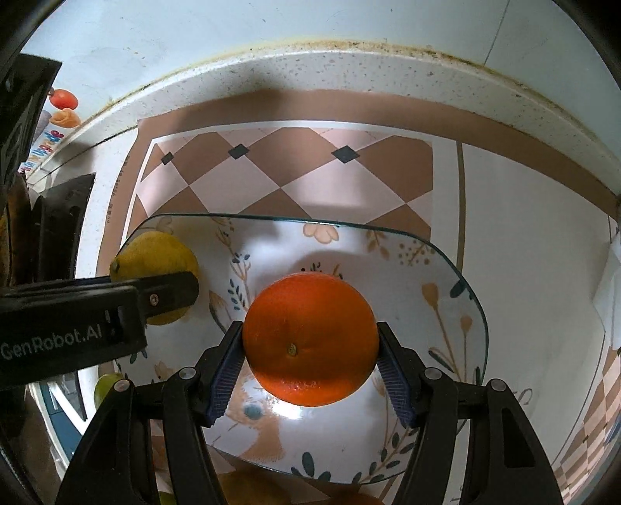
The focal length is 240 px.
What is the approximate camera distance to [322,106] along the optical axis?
0.517 ft

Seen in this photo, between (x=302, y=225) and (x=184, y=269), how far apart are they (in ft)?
0.239

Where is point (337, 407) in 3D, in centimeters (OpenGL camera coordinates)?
(1.7, -9.0, -13.0)

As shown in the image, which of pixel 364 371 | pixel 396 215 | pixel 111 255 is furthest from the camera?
pixel 111 255

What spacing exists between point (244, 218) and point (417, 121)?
5.59 inches

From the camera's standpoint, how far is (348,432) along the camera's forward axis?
0.125 meters

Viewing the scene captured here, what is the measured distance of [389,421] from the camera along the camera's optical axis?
0.121 meters

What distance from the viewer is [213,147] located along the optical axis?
0.175 meters

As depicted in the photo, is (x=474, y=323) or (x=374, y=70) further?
(x=374, y=70)

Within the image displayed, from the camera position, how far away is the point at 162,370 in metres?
0.156

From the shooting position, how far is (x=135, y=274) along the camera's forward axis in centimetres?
10.8

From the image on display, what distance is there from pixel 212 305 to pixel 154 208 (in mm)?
113

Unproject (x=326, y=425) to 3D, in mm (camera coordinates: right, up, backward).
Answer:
(11, -104, -129)

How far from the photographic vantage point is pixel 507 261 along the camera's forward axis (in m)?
0.123

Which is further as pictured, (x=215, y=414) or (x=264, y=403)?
(x=264, y=403)

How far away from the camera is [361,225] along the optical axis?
0.386ft

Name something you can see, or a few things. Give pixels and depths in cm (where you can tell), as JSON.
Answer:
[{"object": "orange", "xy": [310, 343], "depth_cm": 8.6}, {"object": "greenish fruit", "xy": [106, 384]}]

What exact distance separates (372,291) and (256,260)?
7.1cm
